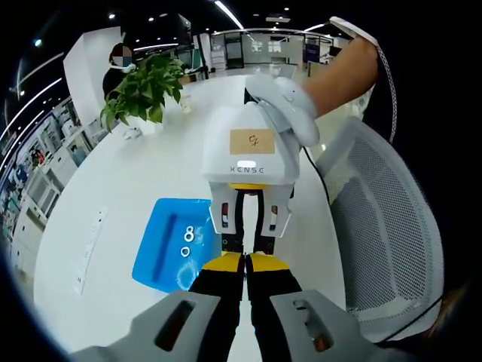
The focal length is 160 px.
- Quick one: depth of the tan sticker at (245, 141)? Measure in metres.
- about 0.088 metres
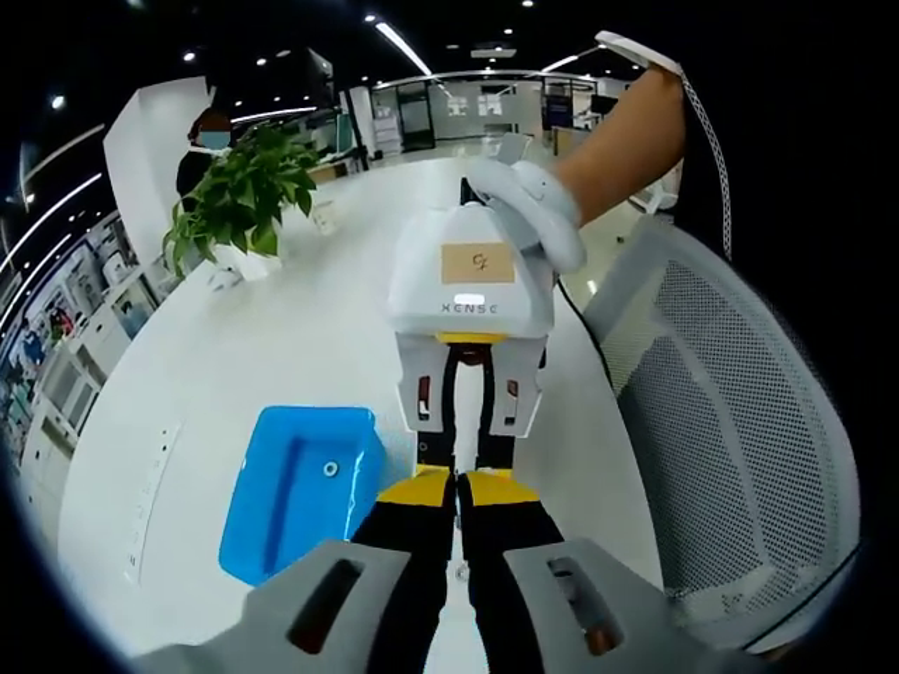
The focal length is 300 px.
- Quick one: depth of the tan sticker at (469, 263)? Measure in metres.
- about 0.102 metres
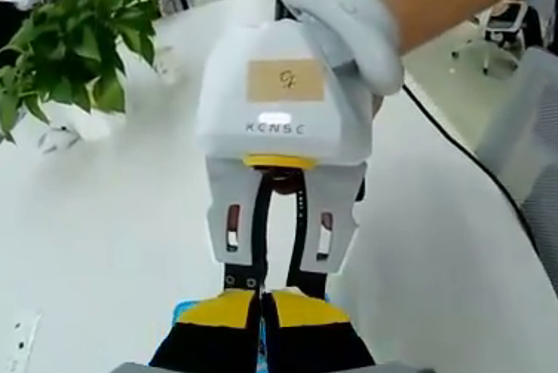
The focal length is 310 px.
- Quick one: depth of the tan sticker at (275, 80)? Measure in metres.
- about 0.102 metres
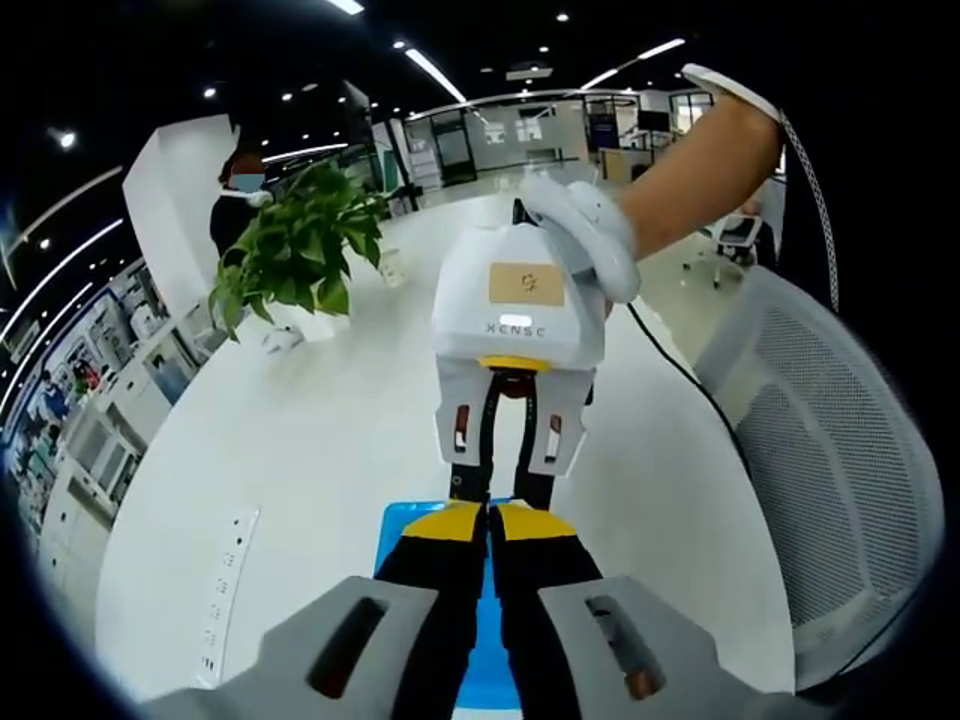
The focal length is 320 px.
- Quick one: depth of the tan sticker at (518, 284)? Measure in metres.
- about 0.104 metres
